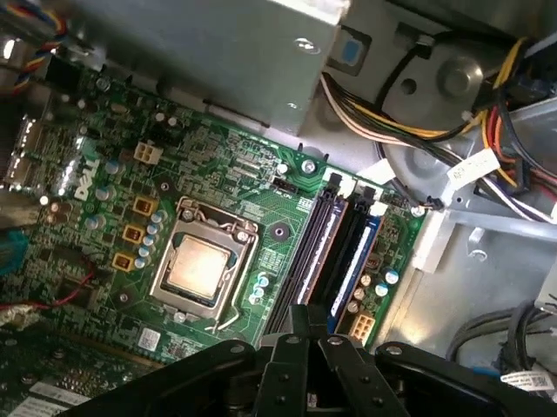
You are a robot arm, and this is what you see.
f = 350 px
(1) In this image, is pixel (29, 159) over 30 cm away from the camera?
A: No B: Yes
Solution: A: No
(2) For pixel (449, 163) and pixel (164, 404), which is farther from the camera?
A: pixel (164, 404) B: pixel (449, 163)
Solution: B: pixel (449, 163)
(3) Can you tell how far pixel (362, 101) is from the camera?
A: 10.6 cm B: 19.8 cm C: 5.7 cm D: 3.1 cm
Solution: B: 19.8 cm
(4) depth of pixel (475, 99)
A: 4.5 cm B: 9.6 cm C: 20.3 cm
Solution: C: 20.3 cm
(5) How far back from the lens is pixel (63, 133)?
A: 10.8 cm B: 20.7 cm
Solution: B: 20.7 cm
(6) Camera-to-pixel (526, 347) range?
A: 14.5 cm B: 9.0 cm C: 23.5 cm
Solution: C: 23.5 cm
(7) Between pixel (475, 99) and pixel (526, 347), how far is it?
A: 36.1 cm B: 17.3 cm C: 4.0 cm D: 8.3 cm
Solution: B: 17.3 cm
